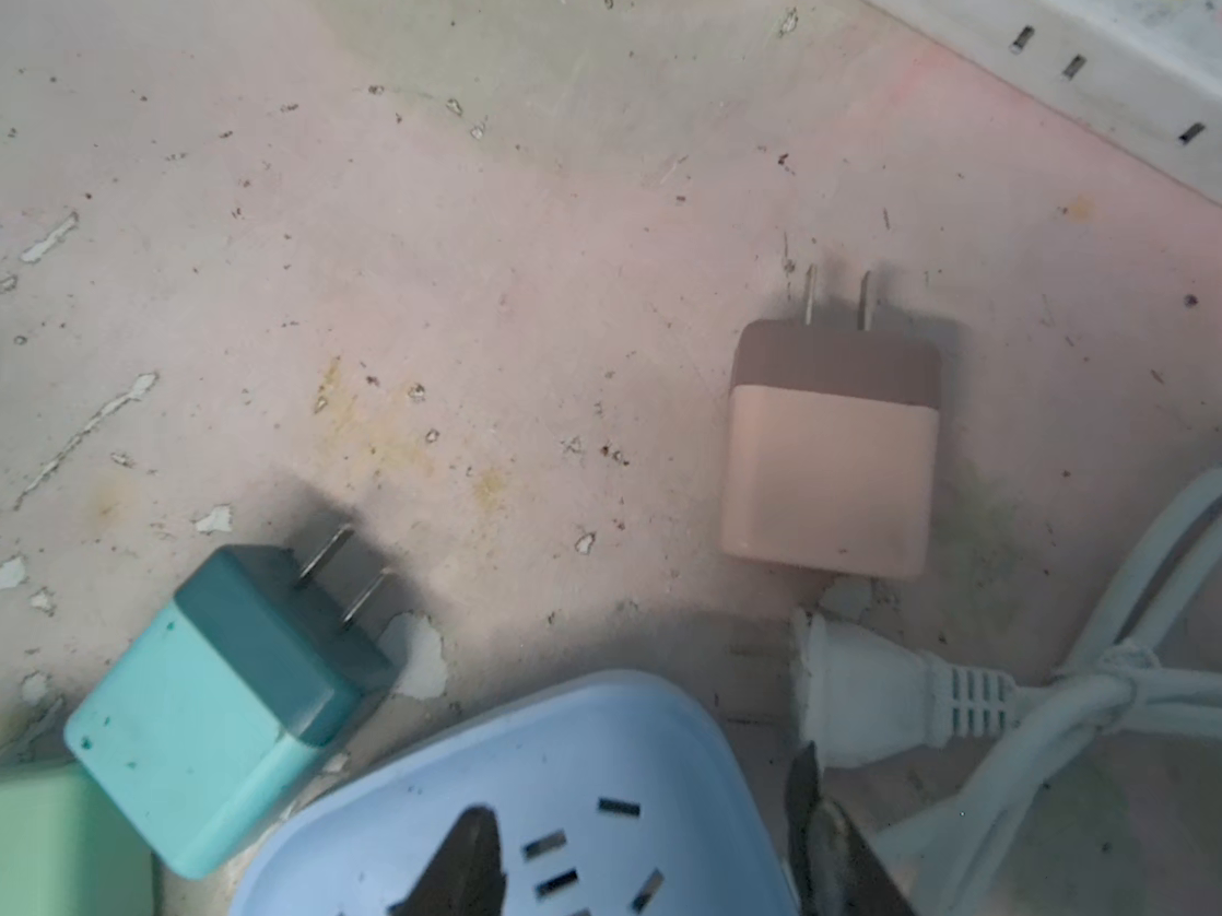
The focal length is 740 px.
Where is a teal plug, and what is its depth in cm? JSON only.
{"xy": [243, 699], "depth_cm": 13.9}
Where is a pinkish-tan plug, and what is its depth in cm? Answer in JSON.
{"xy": [827, 449], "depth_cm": 14.6}
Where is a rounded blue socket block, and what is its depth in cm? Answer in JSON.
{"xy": [538, 758], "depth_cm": 15.7}
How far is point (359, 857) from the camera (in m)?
0.152
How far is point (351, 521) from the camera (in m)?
0.173
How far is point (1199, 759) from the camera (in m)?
0.157
